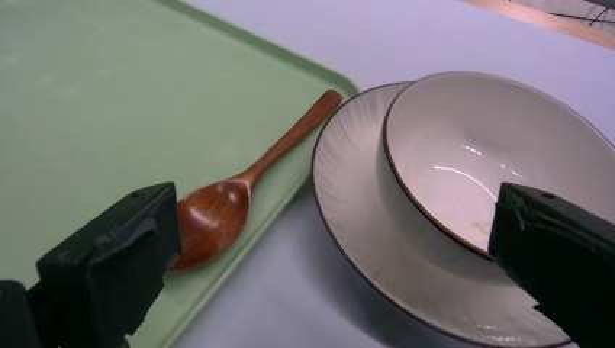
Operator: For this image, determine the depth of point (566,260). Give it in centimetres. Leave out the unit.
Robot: 6.7
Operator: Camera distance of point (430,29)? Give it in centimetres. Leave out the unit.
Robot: 34.7
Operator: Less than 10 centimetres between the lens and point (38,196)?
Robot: Nope.
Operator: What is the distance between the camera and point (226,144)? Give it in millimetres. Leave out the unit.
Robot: 230
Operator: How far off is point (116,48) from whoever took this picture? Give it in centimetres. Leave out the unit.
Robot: 28.5
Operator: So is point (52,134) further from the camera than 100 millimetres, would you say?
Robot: Yep.
